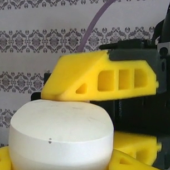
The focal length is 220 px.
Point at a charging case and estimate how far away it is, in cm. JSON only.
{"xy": [61, 149], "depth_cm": 6.7}
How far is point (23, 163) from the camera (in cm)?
6.9
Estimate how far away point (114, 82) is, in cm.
11.1
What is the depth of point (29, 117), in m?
0.082
